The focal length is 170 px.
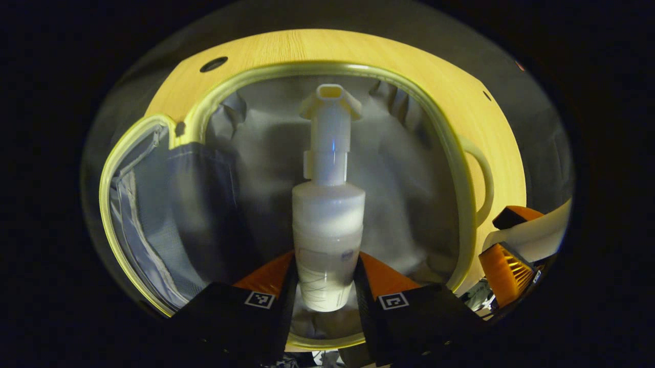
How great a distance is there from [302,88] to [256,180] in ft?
0.348

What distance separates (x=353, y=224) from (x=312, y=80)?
5.61 inches

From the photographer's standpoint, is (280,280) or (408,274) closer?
(280,280)

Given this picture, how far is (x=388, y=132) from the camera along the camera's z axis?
15.8 cm

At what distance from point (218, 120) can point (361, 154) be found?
0.462 ft

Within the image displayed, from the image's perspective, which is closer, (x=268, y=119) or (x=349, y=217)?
(x=349, y=217)

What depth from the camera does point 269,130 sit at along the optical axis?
5.39 inches

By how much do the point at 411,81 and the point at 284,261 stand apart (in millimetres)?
234

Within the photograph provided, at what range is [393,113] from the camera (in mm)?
153

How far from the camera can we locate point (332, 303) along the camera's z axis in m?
0.104

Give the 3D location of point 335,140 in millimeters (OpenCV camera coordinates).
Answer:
(5, -29, 87)

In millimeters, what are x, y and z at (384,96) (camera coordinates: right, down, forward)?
(62, -111, 145)

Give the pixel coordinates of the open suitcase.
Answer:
(461, 169)

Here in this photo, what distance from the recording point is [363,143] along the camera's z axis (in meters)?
0.158

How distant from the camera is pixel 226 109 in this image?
0.348 ft

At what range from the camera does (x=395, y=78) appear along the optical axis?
12.6 centimetres

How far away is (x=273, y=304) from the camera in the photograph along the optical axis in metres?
0.060
